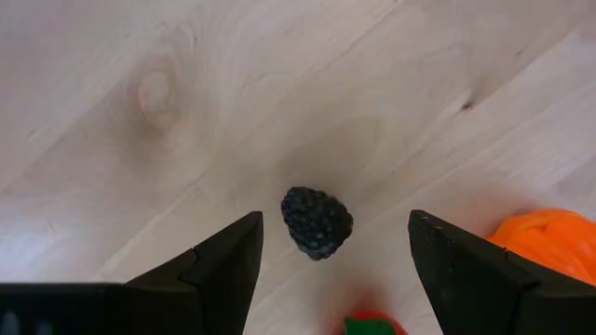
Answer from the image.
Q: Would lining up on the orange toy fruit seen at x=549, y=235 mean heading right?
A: yes
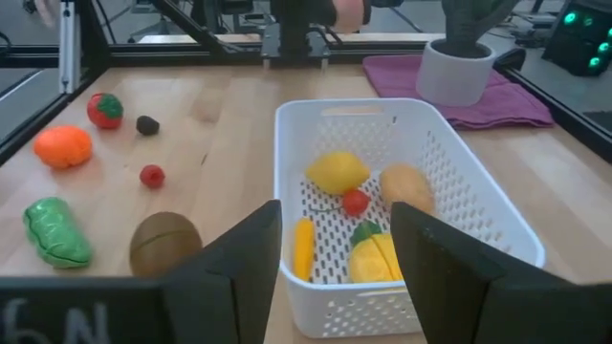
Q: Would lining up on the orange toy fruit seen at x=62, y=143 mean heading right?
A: no
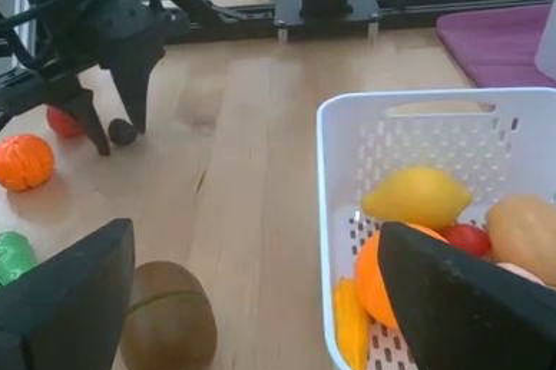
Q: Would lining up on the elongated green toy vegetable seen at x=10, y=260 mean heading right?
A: no
